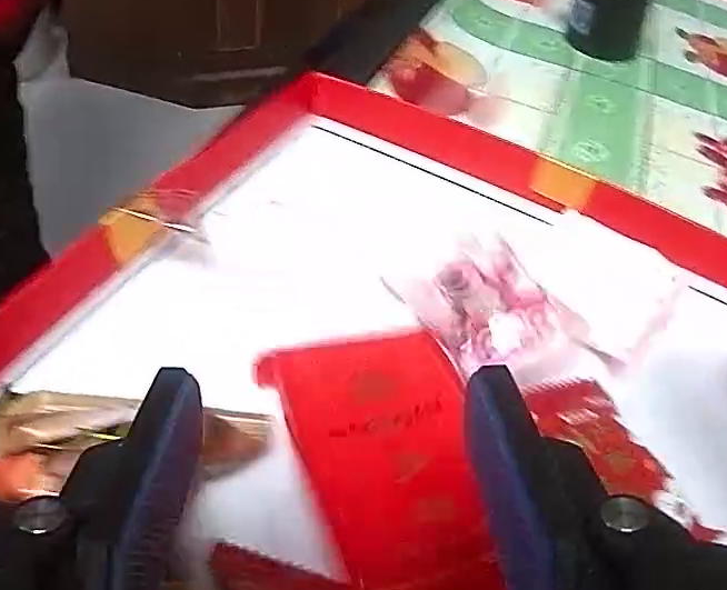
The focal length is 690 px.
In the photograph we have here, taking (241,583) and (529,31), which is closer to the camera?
(241,583)

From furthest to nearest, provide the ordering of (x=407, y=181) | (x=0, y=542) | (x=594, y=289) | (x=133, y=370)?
(x=407, y=181)
(x=594, y=289)
(x=133, y=370)
(x=0, y=542)

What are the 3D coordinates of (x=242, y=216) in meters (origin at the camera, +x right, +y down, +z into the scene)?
(-0.048, -0.031, 0.271)

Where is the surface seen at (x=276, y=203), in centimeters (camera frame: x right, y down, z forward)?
(-3.6, -3.7, 27.8)

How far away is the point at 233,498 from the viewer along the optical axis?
18.9cm

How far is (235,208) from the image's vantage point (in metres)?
0.274

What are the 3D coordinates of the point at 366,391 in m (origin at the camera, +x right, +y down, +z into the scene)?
(0.001, 0.027, 0.194)

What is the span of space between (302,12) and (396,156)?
4.541 ft

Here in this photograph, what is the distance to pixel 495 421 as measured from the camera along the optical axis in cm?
10.0

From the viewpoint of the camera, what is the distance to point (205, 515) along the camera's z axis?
18.4 centimetres

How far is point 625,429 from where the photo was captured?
0.202 meters

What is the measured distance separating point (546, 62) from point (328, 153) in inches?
8.11

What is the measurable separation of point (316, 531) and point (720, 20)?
1.919ft

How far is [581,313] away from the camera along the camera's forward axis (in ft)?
0.793

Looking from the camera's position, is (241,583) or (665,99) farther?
(665,99)

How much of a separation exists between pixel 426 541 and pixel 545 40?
1.287ft

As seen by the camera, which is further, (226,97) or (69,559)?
(226,97)

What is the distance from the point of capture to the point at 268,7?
151.4 cm

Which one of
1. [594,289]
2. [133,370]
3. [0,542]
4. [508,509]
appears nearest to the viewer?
[0,542]

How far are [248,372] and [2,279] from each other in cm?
85.1

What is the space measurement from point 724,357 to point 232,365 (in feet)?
0.613

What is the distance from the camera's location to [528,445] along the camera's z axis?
0.302ft

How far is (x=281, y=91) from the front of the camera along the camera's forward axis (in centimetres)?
28.7
